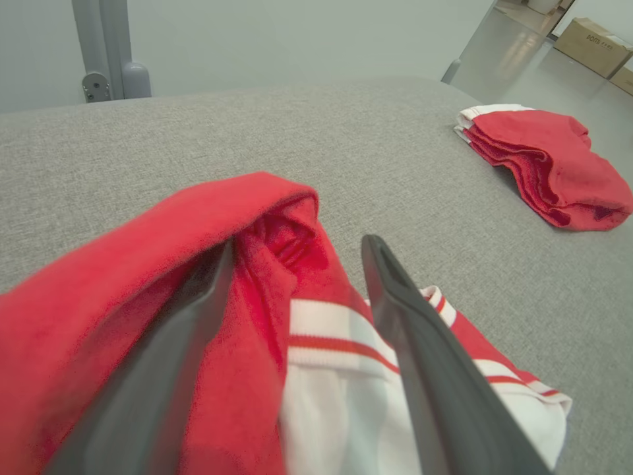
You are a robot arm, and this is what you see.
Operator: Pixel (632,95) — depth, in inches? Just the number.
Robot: 111.7
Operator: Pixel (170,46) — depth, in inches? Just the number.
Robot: 19.5
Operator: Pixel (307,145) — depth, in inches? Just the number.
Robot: 9.9
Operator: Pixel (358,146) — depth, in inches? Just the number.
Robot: 10.7
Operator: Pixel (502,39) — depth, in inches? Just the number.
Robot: 114.8
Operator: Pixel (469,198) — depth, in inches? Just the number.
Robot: 10.8
